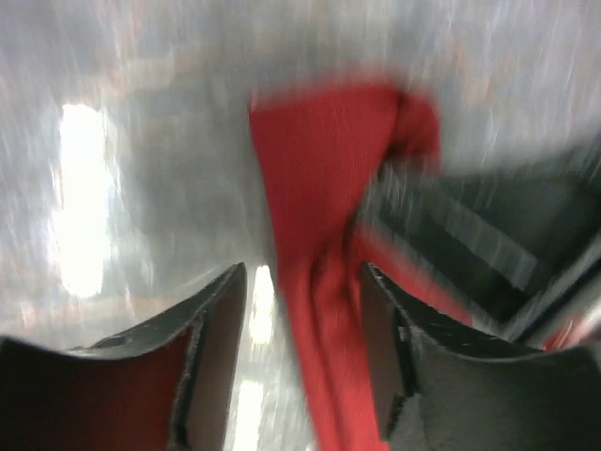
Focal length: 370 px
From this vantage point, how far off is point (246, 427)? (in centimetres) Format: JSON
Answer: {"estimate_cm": 19.4}
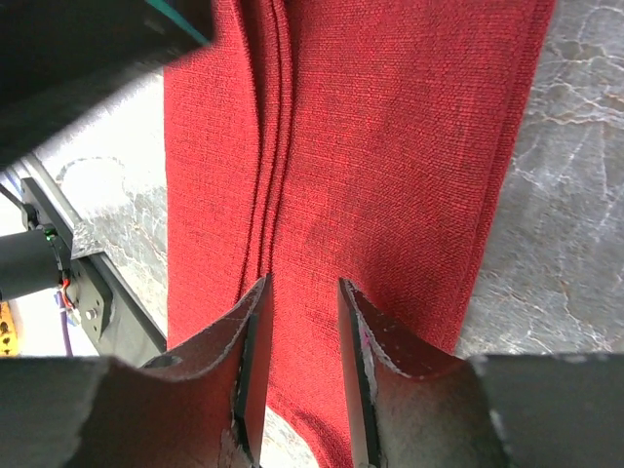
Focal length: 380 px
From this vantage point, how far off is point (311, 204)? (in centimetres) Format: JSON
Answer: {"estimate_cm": 16.3}
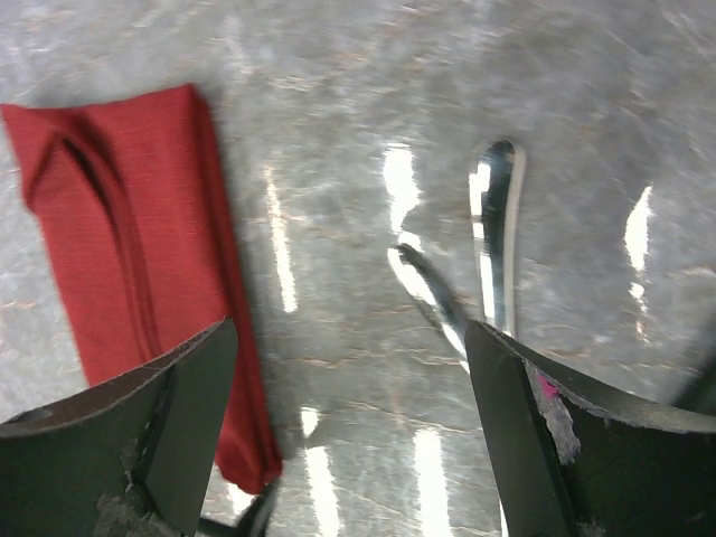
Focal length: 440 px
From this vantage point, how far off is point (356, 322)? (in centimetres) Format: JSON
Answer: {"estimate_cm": 23.5}
